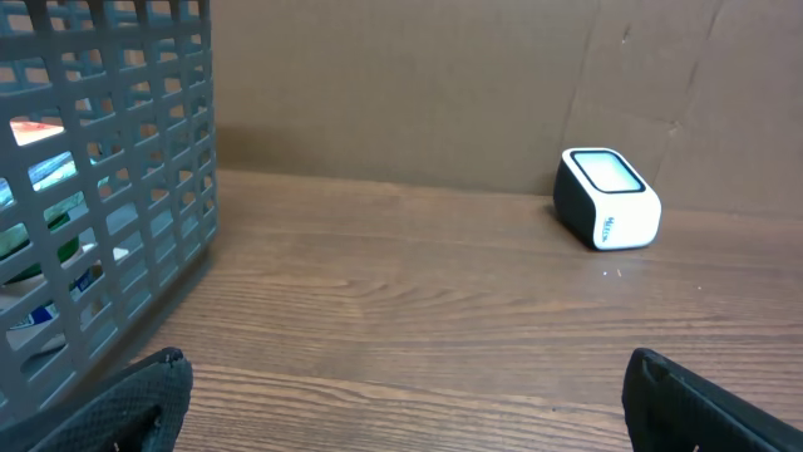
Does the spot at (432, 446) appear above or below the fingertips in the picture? In the picture, the spot at (432, 446) is below the fingertips.
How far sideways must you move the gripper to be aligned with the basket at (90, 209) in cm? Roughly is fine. Just about 18 centimeters to the left.
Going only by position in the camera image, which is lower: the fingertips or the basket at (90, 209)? The fingertips are lower in the camera image.
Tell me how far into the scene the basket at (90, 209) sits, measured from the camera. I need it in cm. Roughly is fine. It's 23 centimeters away.
